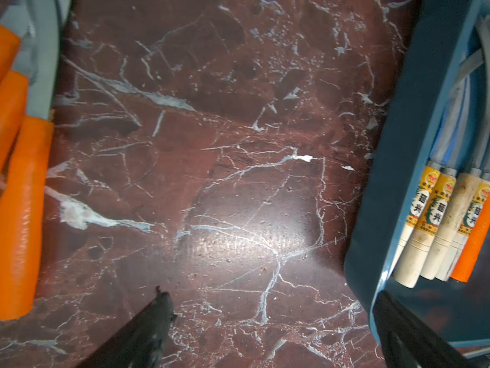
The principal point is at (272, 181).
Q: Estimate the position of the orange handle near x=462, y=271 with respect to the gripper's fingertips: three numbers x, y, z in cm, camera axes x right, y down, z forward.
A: (25.4, 6.0, 18.0)
